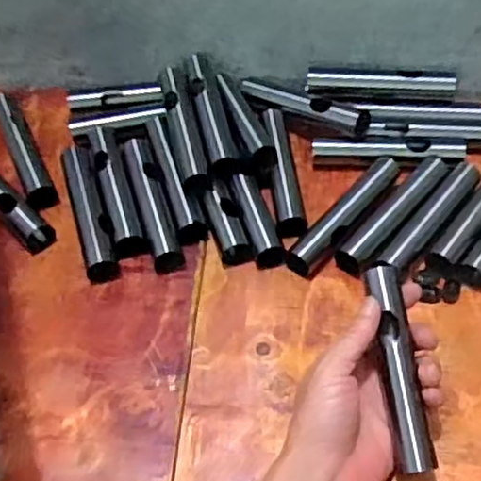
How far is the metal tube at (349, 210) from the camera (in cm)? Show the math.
Opposite edges: (394, 160), (292, 270)
Real size: about 13.0 cm
Size in the image = sqrt((394 - 292)^2 + (270 - 160)^2) = 150 px
Focal length: about 650 px
Depth = focal length * real size / size in the image = 650 * 13.0 / 150 = 56.3 cm
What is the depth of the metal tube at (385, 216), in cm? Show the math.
Opposite edges: (440, 158), (342, 270)
Real size: about 12.8 cm
Size in the image = sqrt((440 - 342)^2 + (270 - 158)^2) = 149 px
Depth = focal length * real size / size in the image = 650 * 12.8 / 149 = 55.8 cm
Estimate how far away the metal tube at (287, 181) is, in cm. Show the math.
Opposite edges: (270, 108), (294, 237)
Real size: about 11.8 cm
Size in the image = sqrt((294 - 270)^2 + (237 - 108)^2) = 131 px
Depth = focal length * real size / size in the image = 650 * 11.8 / 131 = 58.5 cm
